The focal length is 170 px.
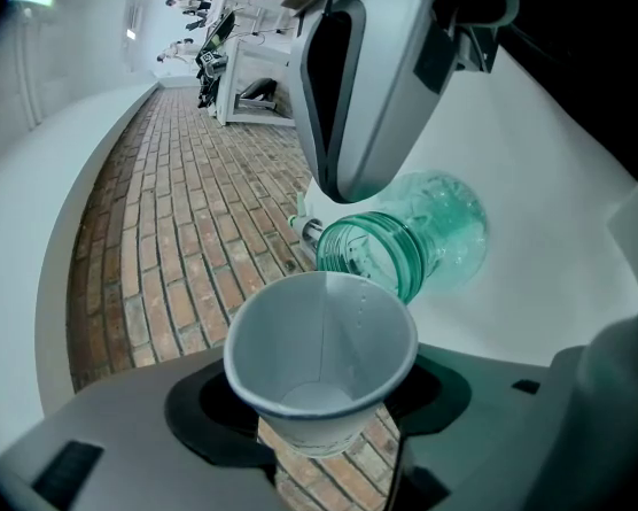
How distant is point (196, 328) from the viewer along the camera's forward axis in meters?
0.315

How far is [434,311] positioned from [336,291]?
28.0 cm

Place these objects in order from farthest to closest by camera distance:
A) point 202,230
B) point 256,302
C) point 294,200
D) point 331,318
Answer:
1. point 294,200
2. point 202,230
3. point 331,318
4. point 256,302

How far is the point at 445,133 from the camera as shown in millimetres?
195

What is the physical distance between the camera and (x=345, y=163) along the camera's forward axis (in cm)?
6.4

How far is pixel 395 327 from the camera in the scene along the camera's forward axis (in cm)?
9.0

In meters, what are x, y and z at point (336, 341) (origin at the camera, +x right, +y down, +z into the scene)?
(0.012, 0.060, 0.114)

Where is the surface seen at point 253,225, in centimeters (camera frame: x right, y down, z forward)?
(-21.4, -9.7, 53.9)

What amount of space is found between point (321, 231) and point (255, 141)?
3.031 feet

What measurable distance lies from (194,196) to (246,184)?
0.693 feet

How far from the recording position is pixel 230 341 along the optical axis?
7.4 centimetres

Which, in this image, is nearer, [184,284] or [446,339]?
[446,339]

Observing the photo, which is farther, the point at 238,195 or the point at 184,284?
the point at 238,195

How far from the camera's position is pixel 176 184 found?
1.759ft

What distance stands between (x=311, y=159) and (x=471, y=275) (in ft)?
0.959

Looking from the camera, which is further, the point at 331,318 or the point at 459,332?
the point at 459,332

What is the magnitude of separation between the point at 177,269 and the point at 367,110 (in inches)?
19.88

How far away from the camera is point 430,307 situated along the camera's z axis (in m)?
0.291

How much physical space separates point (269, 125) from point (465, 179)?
1578 mm

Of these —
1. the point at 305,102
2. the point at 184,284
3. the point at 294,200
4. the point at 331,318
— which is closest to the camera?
the point at 305,102

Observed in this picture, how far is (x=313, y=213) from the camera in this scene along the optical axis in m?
0.478

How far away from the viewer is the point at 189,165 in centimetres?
62.6

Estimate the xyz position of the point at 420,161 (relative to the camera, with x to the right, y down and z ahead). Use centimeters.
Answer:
(16.5, -15.4, 23.9)
